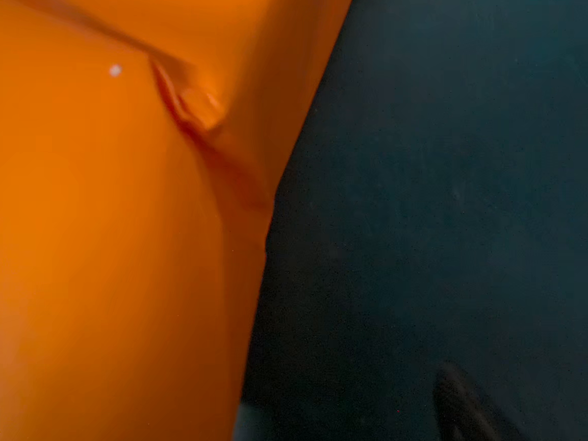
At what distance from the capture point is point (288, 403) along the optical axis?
0.416ft

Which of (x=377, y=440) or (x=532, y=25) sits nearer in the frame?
(x=377, y=440)

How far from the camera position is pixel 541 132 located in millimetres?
136

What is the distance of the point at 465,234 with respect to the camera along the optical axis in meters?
0.132

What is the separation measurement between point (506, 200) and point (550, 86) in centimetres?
5.4

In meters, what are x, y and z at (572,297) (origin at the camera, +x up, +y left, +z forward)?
(-0.026, -0.103, 0.125)

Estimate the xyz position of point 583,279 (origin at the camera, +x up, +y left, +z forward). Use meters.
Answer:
(-0.020, -0.108, 0.126)

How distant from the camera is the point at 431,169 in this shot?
0.449 ft

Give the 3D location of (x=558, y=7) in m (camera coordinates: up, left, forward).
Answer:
(0.093, -0.123, 0.146)

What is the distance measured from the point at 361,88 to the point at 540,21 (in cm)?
8.9

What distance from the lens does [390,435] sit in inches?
4.83

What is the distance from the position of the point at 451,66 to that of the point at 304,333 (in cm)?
12.3

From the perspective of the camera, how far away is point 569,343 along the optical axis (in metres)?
0.123

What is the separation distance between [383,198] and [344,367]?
6.1 centimetres

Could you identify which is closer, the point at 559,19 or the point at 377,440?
the point at 377,440

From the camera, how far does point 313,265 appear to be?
0.134m

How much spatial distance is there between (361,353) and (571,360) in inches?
2.90

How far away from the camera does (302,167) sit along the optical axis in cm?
14.1

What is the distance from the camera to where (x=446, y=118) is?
0.140 m

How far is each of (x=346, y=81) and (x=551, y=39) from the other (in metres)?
0.095
